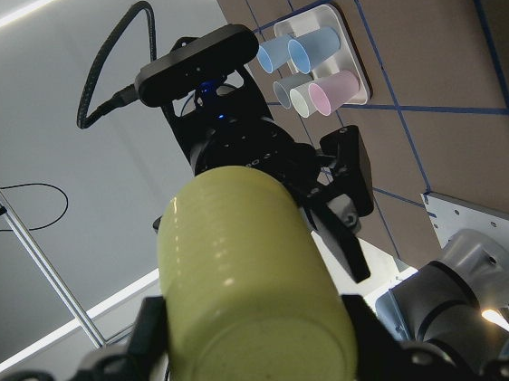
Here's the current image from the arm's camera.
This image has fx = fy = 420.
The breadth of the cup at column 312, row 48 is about 6.3 centimeters.
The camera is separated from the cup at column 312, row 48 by 83.2 centimeters.
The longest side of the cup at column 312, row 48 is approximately 10.1 centimeters.
